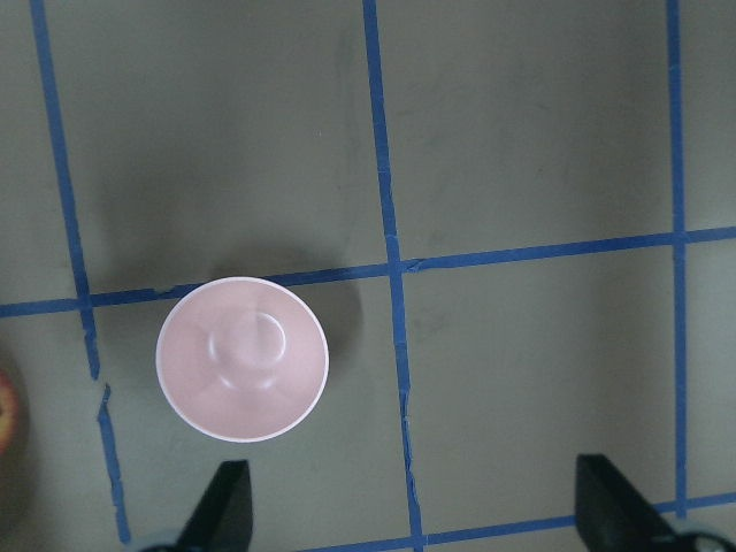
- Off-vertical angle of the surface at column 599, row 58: 90°
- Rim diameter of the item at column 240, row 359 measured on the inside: 112 mm
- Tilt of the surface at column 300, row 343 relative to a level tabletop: 41°
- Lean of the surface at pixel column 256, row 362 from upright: 85°
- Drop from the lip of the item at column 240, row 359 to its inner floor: 47 mm
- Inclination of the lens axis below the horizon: 83°
